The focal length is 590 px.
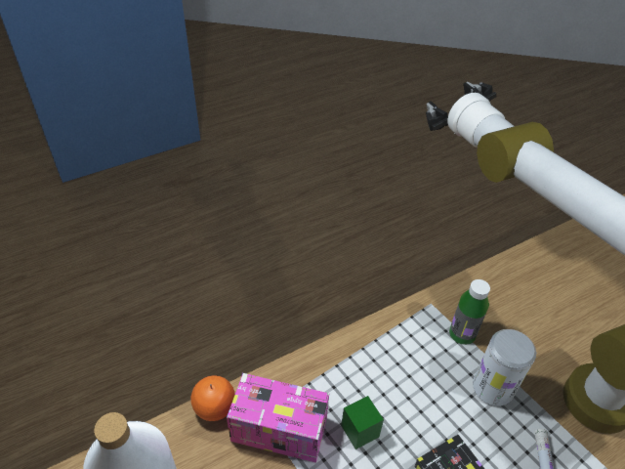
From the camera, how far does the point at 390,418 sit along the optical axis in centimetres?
90.5

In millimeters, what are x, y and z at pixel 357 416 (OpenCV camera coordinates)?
(65, 261, 844)

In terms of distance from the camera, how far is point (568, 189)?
833 mm

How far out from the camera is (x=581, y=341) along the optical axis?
101.4 cm

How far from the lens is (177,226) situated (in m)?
2.028

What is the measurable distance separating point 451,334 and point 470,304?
9.5 centimetres

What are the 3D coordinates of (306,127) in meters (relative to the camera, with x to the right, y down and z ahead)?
(-0.026, -0.443, 2.440)

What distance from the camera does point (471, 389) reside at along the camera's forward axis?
37.15 inches

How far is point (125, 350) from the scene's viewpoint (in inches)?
66.30

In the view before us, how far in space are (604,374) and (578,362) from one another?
15.1cm

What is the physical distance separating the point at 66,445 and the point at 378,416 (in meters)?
1.001

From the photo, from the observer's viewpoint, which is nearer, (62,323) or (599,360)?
(599,360)

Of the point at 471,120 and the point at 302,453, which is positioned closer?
the point at 302,453

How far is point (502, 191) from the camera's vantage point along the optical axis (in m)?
2.206

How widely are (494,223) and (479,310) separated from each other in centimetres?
122.4

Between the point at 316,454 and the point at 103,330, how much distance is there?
1089mm

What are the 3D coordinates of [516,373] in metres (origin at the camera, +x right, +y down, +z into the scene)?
(0.294, 0.201, 0.850)

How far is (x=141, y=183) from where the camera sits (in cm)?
217.3

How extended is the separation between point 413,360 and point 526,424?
0.196m

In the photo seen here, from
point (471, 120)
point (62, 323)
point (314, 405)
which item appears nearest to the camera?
point (314, 405)

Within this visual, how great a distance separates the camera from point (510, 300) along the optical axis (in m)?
1.071

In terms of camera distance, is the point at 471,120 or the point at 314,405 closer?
the point at 314,405

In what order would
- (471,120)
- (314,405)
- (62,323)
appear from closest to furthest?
(314,405), (471,120), (62,323)
